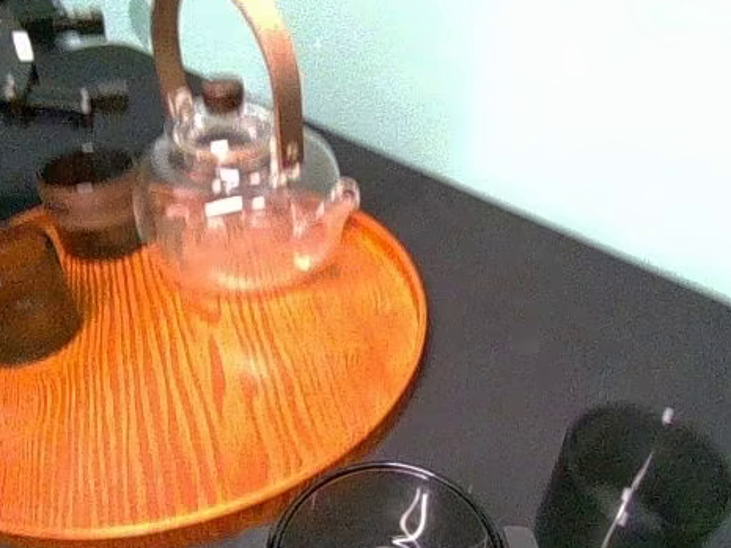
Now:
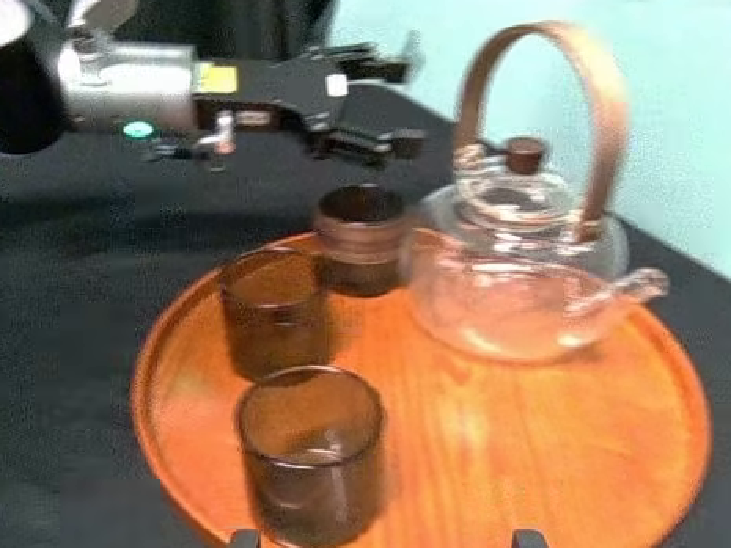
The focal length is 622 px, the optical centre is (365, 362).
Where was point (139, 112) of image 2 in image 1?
out of view
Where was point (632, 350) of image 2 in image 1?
[368, 262]
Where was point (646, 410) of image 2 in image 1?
[380, 311]
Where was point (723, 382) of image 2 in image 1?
[447, 274]
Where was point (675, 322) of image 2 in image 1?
[406, 230]
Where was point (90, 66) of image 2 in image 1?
out of view
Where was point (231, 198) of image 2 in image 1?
out of view
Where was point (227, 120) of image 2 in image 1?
out of view
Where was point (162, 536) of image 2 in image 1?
out of view
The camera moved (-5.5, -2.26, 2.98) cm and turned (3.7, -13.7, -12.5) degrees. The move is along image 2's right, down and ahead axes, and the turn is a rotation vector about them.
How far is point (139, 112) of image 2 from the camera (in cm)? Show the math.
In image 1: out of view, so can't triangulate
Estimated depth ≈ 39.7 cm
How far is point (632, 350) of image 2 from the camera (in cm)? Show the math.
In image 1: (368, 262)
Lens distortion: small
Without the rotation = (368, 262) rotated by (-3.7, 13.7, 12.5) degrees = (536, 320)
Parallax in x = 536 - 632 = -96 px
Pixels from centre = 536 - 365 = 171 px
Depth = (focal length × move right - pixels from centre × move ahead) / parallax = (622 × (-5.5) - 171 × 2.98) / (-96) = (-3421 - 509.58) / (-96) = -3930.58 / (-96) = 40.9 cm
